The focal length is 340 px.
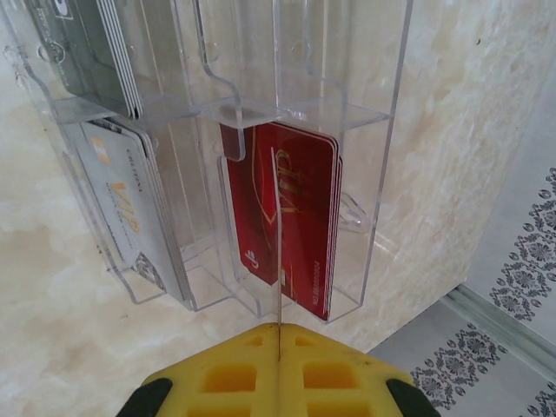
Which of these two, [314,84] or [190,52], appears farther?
[314,84]

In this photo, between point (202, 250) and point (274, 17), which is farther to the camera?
point (202, 250)

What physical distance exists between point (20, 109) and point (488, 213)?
55.6 cm

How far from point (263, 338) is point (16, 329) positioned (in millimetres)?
169

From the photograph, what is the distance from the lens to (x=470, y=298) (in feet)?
2.059

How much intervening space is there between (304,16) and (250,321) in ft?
0.758

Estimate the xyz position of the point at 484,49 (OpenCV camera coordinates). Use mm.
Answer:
(181, -142, 296)

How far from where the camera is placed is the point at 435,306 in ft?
2.128

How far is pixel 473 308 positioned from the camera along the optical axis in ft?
2.036

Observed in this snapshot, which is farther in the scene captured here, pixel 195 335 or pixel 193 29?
pixel 195 335

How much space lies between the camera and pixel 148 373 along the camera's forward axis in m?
0.252

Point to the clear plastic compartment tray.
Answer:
[381, 174]

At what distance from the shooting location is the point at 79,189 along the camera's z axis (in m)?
0.163

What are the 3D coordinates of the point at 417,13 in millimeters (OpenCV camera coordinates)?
(96, -136, 232)

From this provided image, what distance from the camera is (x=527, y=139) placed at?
0.451 m

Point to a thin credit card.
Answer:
(278, 261)

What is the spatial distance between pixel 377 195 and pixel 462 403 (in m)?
0.407

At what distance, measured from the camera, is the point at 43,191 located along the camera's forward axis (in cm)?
15.5

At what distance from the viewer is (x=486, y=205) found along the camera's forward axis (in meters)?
0.482
